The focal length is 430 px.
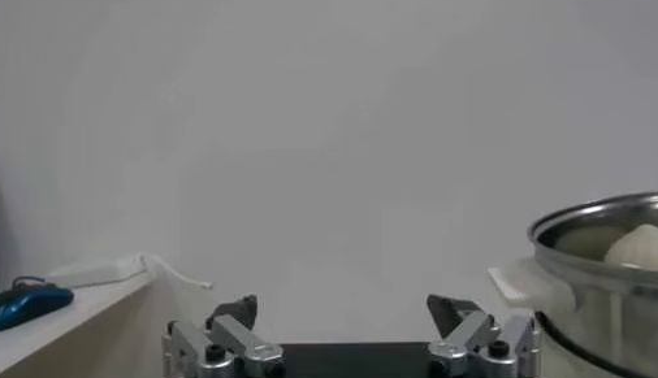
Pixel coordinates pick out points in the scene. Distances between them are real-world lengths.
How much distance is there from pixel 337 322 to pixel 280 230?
169mm

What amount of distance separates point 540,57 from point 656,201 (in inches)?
10.91

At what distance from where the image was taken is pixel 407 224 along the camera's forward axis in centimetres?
64.8

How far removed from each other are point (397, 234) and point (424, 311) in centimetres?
12.5

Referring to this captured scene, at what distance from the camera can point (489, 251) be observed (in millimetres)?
641

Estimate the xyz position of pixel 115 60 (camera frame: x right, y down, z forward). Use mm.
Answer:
(-335, -201, 667)

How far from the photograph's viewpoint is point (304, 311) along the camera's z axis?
66.6cm

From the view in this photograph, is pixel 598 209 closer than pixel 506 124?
Yes

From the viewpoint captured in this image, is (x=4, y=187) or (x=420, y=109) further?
(x=4, y=187)

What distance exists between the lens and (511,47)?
627 mm

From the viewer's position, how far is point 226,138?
2.166ft

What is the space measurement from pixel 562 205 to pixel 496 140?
136mm

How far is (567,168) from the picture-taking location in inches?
24.74

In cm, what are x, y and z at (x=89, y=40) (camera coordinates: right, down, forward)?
(-37.7, -23.2, 66.9)

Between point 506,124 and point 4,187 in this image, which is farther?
point 4,187

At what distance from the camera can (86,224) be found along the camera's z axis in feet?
2.24

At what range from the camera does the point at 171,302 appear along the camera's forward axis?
0.68 metres

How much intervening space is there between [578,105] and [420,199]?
0.847 feet

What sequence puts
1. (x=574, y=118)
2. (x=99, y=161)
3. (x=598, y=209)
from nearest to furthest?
(x=598, y=209)
(x=574, y=118)
(x=99, y=161)

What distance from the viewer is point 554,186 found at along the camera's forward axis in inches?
24.84

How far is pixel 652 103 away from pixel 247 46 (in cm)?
58.7

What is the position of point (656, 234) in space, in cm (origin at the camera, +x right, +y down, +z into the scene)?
(29.3, 4.1, 38.8)

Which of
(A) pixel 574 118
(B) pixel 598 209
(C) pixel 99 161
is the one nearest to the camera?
(B) pixel 598 209
